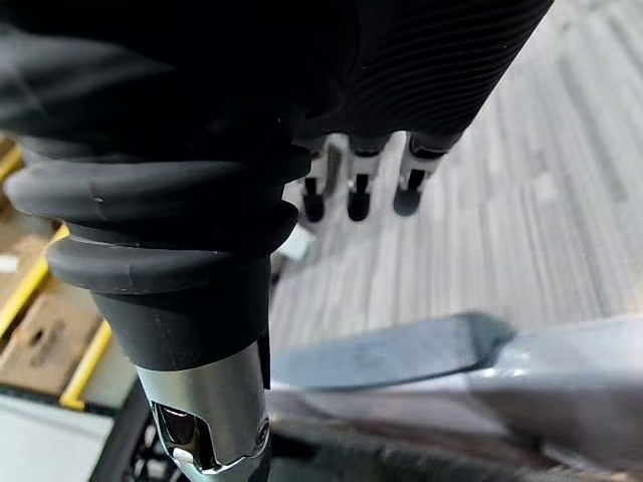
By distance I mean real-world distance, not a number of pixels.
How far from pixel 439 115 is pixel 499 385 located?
0.304ft

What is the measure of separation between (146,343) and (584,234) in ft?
2.335

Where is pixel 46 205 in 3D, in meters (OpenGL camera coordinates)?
(-0.042, 0.008, -0.047)

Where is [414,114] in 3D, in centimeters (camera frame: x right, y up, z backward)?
(2.8, 3.9, -8.4)

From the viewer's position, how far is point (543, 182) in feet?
2.137

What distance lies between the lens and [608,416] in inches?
3.75

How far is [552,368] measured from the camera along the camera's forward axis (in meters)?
0.097

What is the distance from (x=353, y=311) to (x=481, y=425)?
2.671ft

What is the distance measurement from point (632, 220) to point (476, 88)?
0.642m

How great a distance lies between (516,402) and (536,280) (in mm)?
583

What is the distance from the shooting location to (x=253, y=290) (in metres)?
0.076

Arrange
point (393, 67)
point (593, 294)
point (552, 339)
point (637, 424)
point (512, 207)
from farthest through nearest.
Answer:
point (512, 207) > point (593, 294) > point (552, 339) > point (637, 424) > point (393, 67)

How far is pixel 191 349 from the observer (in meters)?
0.068

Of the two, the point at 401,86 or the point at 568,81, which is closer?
the point at 401,86

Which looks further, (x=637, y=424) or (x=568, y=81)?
(x=568, y=81)

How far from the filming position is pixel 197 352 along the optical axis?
0.069 m

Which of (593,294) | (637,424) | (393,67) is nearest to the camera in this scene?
(393,67)

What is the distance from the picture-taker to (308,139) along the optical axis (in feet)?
0.326

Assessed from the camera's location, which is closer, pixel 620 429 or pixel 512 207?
pixel 620 429

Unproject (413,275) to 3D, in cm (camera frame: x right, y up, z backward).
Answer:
(27.0, -5.7, -82.4)

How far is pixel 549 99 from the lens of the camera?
727mm

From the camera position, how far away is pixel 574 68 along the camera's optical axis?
70.6 centimetres

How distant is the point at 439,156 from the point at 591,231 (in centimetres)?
59.1
